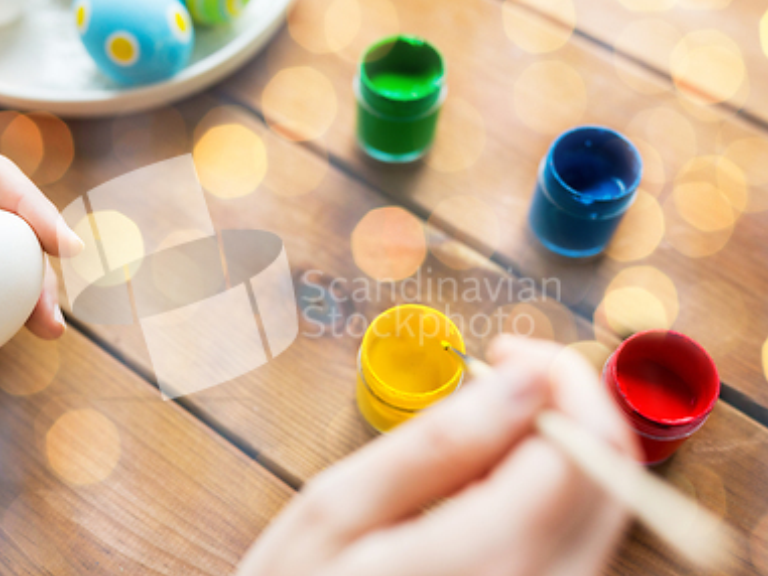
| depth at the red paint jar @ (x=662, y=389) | 11.3 in. |
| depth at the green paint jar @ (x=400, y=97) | 12.8 in. |
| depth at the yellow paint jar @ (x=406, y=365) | 11.8 in. |
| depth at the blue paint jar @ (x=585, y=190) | 12.8 in. |
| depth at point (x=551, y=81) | 14.2 in. |
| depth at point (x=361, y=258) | 13.0 in. |
